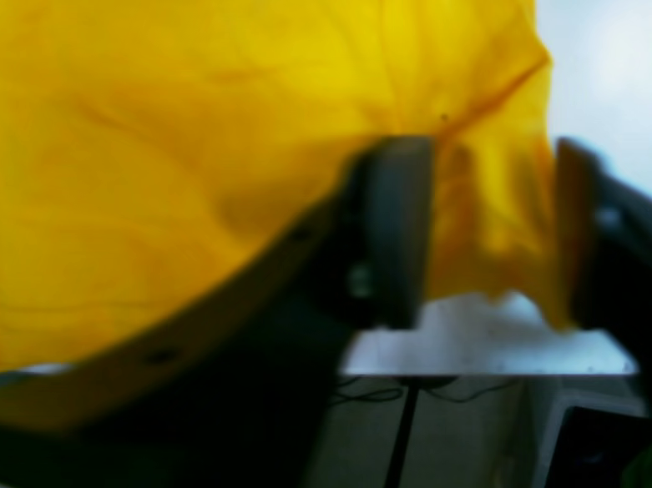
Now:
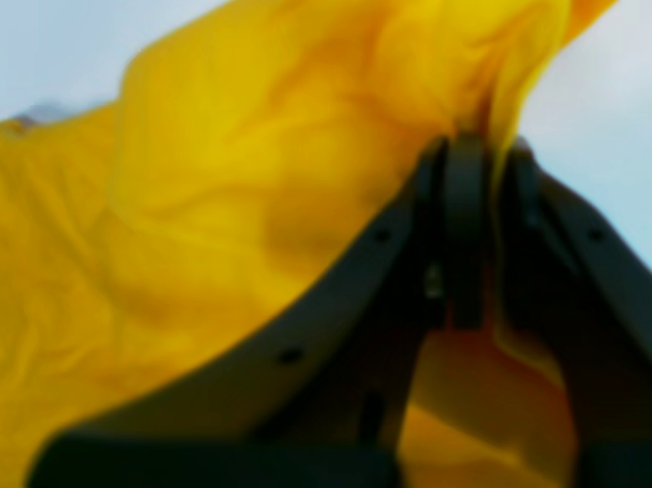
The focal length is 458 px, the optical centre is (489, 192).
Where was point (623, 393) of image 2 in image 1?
on the gripper
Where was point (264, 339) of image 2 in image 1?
on the gripper
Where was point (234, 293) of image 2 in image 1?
out of view
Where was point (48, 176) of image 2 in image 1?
out of view
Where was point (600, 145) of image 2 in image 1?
out of view
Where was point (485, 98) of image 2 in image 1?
moved
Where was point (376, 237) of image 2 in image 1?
on the gripper
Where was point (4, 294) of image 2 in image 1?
out of view
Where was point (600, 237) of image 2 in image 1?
on the gripper
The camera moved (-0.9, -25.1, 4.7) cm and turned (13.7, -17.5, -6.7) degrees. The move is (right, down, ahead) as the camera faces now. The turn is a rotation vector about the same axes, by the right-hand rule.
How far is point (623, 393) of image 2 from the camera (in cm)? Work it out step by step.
Match in image 1: it moves with the camera, so can't triangulate
Depth ≈ 6.6 cm
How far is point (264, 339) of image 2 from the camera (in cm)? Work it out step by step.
Match in image 1: it moves with the camera, so can't triangulate
Depth ≈ 6.2 cm
